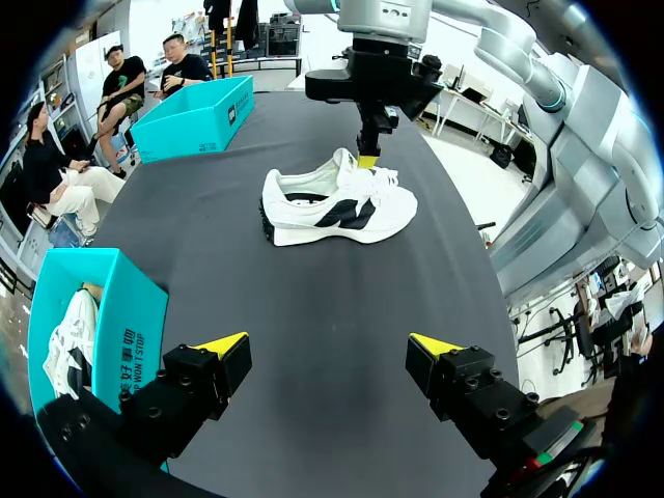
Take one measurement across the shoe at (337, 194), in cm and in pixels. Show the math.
Physical size ≈ 13.9 cm
Edges: (336, 151), (338, 235)
Size in the image = √((338 - 336)² + (235 - 151)²) = 84 px
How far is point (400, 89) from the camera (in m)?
0.180
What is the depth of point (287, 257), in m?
0.354
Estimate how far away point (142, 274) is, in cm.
22.0
